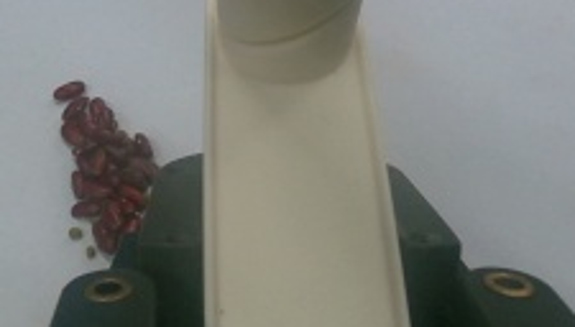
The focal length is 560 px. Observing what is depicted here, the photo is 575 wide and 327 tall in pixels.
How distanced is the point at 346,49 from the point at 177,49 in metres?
0.213

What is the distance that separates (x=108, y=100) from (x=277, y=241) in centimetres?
21.6

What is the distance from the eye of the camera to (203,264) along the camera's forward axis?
7.6 cm

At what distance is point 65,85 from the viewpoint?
273 millimetres

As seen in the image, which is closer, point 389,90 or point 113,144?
point 113,144

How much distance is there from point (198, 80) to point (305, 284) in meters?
0.215

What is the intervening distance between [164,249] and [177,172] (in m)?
0.028

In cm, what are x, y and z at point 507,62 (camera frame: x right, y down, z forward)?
(10.4, -4.8, 28.1)

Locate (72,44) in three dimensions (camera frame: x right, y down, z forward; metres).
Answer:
(-0.116, -0.064, 0.295)

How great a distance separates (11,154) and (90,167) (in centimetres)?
4.3

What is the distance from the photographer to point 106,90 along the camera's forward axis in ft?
0.900

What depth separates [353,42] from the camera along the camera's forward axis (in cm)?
9.6

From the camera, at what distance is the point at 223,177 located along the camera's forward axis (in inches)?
3.22

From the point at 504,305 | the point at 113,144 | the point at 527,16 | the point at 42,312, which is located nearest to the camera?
the point at 504,305

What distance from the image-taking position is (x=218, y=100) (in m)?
0.088

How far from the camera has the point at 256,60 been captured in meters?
0.090

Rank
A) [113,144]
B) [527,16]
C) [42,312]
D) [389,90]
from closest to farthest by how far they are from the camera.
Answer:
[42,312] → [113,144] → [389,90] → [527,16]

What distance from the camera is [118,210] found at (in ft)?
0.747

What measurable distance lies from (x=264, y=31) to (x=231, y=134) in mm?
16

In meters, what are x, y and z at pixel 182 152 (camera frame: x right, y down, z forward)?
(-0.048, -0.005, 0.250)

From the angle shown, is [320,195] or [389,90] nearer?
[320,195]

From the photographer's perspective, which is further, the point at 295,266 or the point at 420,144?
the point at 420,144

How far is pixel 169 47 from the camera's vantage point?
0.957 ft
